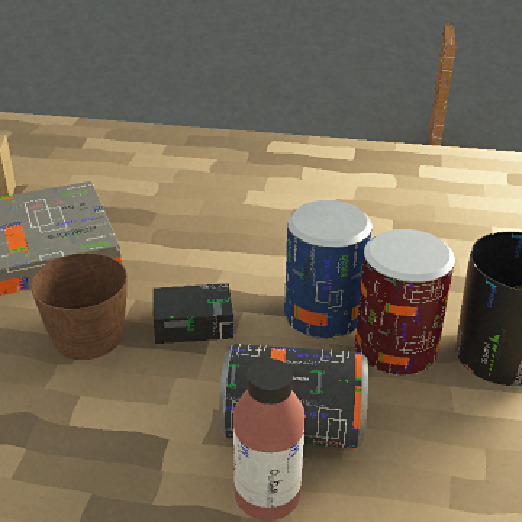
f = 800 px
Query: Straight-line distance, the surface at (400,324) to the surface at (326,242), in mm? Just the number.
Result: 91
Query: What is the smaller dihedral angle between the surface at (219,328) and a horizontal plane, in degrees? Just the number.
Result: 90
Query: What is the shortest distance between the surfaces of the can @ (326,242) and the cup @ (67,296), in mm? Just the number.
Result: 143
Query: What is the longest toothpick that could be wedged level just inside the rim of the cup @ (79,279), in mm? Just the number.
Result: 82
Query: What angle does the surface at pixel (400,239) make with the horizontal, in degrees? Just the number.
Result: 0
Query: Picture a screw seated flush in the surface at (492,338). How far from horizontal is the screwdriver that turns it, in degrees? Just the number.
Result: 2
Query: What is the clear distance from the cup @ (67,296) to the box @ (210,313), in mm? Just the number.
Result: 25
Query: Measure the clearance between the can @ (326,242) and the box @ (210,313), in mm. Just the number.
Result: 51
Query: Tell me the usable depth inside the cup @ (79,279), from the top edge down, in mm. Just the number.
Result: 62
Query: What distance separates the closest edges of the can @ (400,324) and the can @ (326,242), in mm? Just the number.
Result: 5
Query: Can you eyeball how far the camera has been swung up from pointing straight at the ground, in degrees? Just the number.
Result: 55
